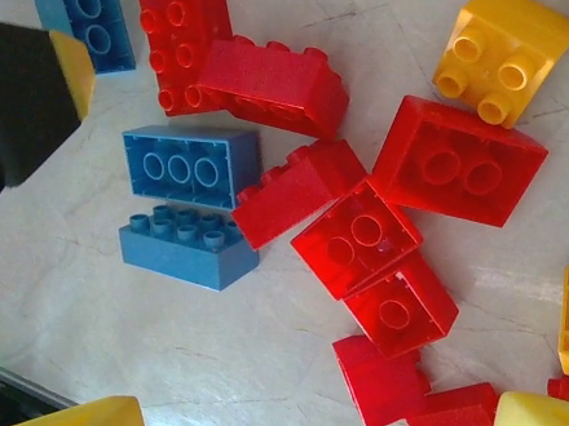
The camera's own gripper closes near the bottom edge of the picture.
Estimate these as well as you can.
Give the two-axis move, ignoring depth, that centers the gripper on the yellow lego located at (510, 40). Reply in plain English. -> The end effector points straight at the yellow lego located at (510, 40) after shifting 0.056 meters to the right and 0.057 meters up.
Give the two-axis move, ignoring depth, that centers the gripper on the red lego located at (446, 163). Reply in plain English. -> The end effector points straight at the red lego located at (446, 163) after shifting 0.044 meters to the right and 0.018 meters up.
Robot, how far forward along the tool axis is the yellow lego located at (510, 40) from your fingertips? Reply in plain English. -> In the gripper's forward direction, the gap from the tips to the yellow lego located at (510, 40) measures 0.088 meters.
